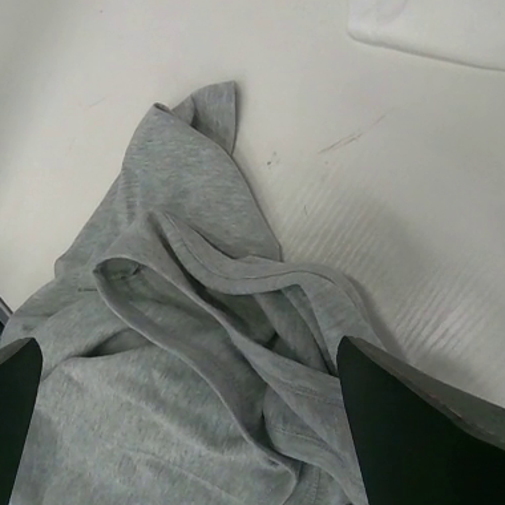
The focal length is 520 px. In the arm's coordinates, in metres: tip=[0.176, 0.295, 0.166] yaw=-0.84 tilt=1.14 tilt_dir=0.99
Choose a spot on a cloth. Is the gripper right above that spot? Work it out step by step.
Cloth: at (188, 461)
Where the gripper would land: (295, 366)
Offset right in the image ≈ -0.079 m
Offset up in the image ≈ -0.050 m
Image right, in the arm's axes = (cos(yaw), sin(yaw)) = (cos(-0.84), sin(-0.84)) = (0.667, -0.745)
Image up, in the arm's axes = (-sin(yaw), cos(yaw)) = (0.745, 0.667)
Move = offset right × image right + offset up × image up = -0.079 × (0.667, -0.745) + (-0.050) × (0.745, 0.667) = (-0.090, 0.026) m
New position = tip + move = (0.176, 0.295) + (-0.090, 0.026) = (0.086, 0.321) m
Distance to move = √((-0.090)² + 0.026²) = 0.094 m
Lined up (within 0.02 m)? 0.094 ≥ 0.02, so no
